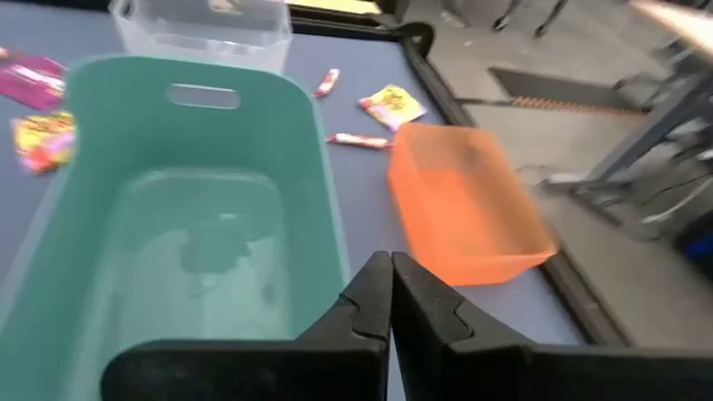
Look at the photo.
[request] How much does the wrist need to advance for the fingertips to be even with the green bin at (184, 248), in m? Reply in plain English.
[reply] 0.186 m ahead.
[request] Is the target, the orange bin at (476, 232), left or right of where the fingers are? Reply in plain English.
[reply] Right, that's it.
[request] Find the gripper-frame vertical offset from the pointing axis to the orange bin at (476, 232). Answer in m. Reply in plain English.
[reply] You'd move 0.126 m down.
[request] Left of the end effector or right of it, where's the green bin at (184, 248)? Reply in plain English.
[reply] The answer is left.
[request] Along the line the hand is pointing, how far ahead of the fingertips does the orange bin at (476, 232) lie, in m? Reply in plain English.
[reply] I'd say 0.288 m.
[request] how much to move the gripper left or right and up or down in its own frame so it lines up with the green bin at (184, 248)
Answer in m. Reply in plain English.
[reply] Move the gripper 0.164 m left and 0.094 m down.
